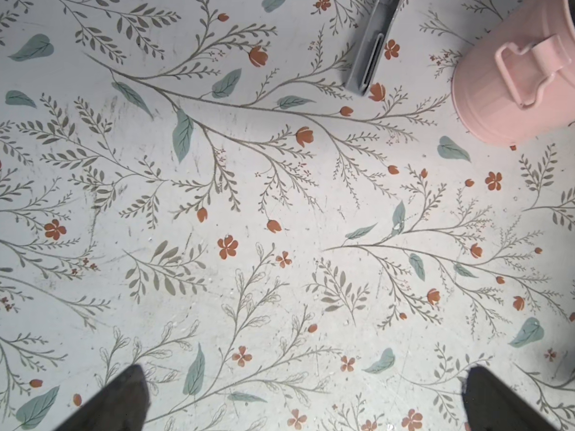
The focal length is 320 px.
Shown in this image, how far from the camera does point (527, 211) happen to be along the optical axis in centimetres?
27.0

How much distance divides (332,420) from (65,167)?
275mm

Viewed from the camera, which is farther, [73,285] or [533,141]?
[533,141]

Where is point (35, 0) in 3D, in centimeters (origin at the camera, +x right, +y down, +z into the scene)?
(-19.7, -15.9, 25.9)

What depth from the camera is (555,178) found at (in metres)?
0.27

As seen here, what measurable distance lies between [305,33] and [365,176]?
12.6cm

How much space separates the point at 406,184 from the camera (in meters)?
0.27

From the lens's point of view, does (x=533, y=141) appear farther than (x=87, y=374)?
Yes

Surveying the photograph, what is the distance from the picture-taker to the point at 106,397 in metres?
0.08

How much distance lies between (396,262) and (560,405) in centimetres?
18.2

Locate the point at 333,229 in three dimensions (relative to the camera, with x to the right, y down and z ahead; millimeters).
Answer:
(39, 10, 262)

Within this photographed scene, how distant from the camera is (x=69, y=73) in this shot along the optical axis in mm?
258

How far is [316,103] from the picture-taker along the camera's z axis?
0.874 feet

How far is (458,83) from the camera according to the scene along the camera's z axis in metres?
0.26

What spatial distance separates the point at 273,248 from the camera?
0.849 feet

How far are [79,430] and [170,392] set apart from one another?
19.7cm

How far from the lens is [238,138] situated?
0.859ft

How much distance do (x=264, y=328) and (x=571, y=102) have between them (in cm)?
25.5

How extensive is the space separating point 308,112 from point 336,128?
27 mm

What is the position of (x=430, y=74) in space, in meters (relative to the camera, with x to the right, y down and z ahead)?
(0.127, -0.117, 0.272)
